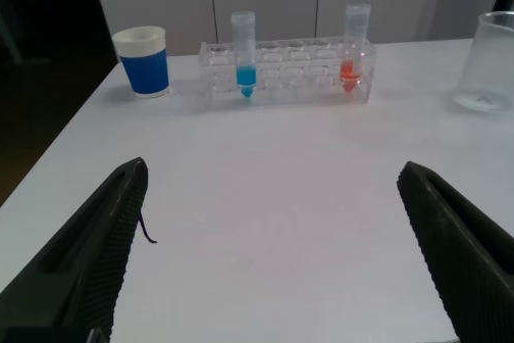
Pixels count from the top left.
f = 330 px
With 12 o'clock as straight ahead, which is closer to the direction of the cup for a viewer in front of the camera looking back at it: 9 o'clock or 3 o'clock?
3 o'clock
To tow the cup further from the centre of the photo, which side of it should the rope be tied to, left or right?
Left
